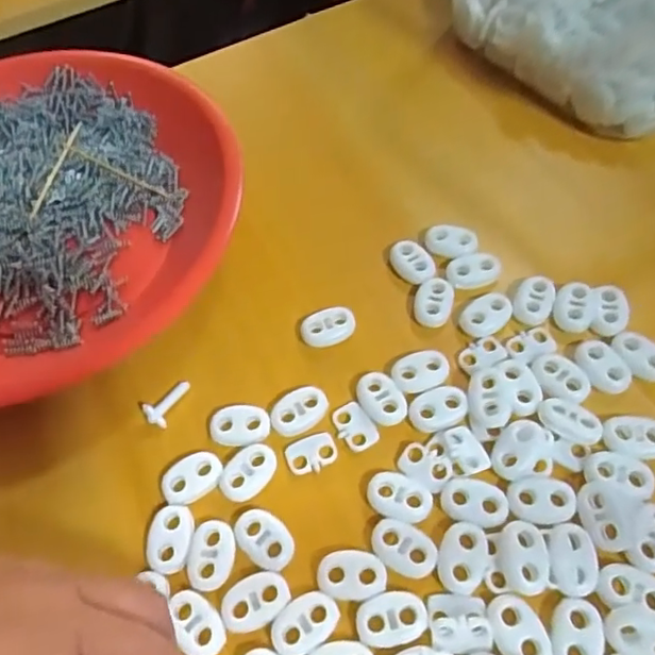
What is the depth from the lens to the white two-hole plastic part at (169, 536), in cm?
21.2
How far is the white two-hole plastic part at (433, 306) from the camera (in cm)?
25.4
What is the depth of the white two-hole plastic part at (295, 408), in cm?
23.3
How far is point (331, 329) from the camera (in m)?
0.25
